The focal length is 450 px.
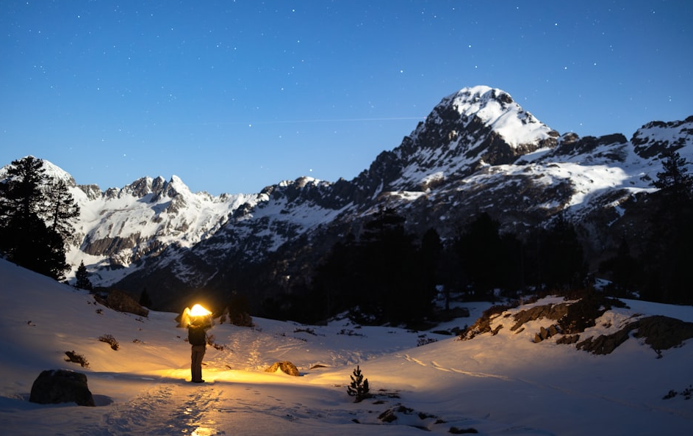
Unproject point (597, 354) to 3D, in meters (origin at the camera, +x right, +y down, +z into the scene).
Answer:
(6.50, 3.55, 11.65)

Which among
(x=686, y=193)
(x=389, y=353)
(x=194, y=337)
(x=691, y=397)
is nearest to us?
(x=691, y=397)

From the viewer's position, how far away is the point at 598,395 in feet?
30.2

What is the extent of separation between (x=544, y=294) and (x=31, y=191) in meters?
44.3

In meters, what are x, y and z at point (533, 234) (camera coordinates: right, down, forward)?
(30.04, 2.69, 72.63)

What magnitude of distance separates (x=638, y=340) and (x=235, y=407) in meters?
9.72

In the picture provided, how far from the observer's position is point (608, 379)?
32.9 feet

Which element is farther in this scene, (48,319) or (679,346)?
(48,319)

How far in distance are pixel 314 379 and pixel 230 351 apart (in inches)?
281

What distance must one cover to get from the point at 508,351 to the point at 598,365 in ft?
12.5

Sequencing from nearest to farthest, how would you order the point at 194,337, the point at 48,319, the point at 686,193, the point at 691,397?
the point at 691,397, the point at 194,337, the point at 48,319, the point at 686,193

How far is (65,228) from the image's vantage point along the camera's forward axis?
46971mm

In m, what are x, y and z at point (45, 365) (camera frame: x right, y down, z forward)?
(-7.49, 3.67, 11.19)

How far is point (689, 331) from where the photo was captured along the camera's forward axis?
10.3m

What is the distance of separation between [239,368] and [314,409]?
8627 mm

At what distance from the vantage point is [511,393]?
33.6 ft

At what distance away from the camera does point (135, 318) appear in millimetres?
24002

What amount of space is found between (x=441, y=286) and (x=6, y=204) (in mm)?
61099

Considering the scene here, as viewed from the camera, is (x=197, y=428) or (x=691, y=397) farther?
(x=691, y=397)

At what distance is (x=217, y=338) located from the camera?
78.6 feet

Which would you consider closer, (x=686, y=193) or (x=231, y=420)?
(x=231, y=420)

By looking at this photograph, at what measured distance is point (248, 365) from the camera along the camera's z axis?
17926 mm

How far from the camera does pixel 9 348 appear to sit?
1181 cm
